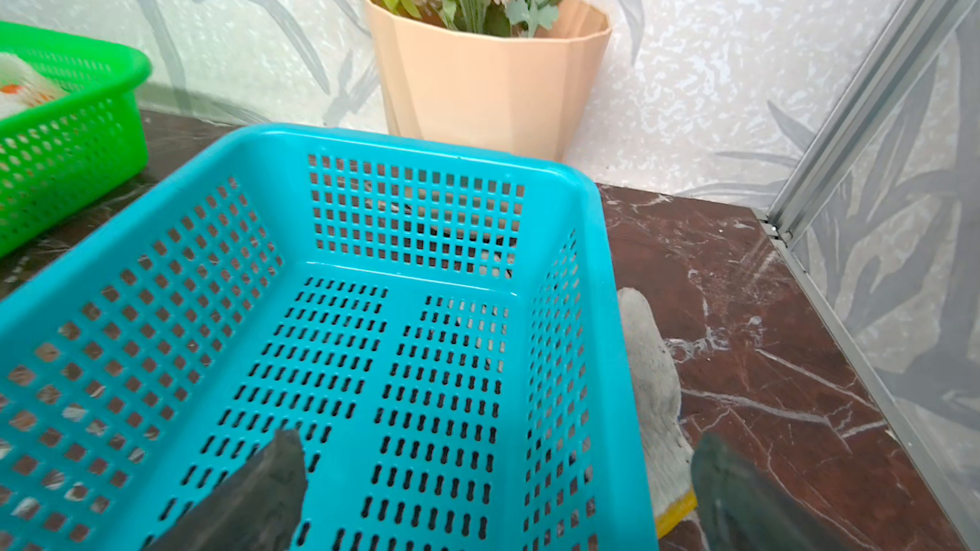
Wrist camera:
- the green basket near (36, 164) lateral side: left
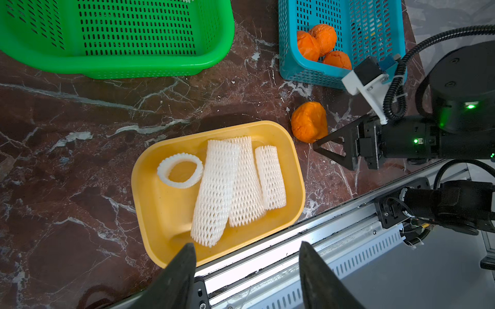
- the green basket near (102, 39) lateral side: left
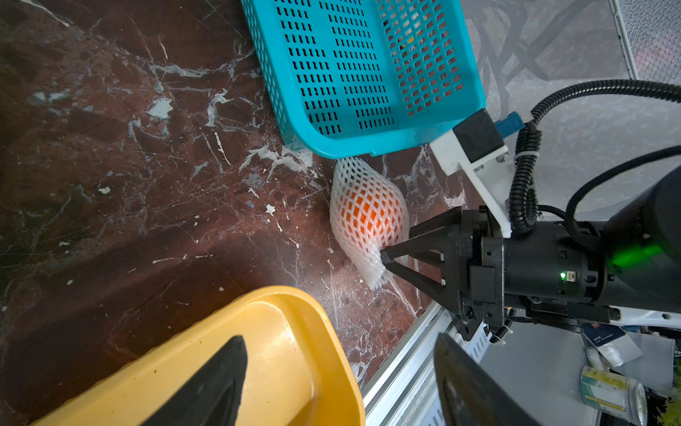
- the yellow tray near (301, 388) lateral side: left
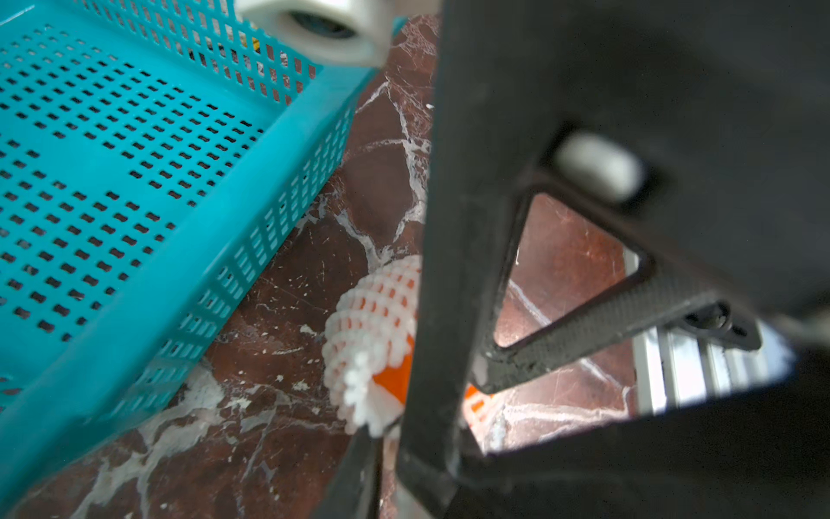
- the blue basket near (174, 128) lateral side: left
